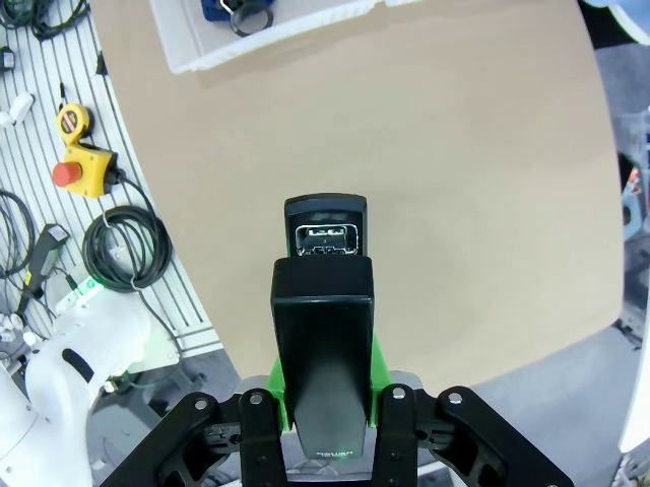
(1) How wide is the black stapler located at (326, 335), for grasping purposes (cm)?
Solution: About 2.5 cm
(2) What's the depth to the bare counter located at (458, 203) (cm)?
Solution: About 40.7 cm
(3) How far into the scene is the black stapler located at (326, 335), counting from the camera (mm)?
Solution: About 96 mm
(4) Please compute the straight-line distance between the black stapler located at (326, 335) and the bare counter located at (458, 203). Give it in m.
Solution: About 0.356 m
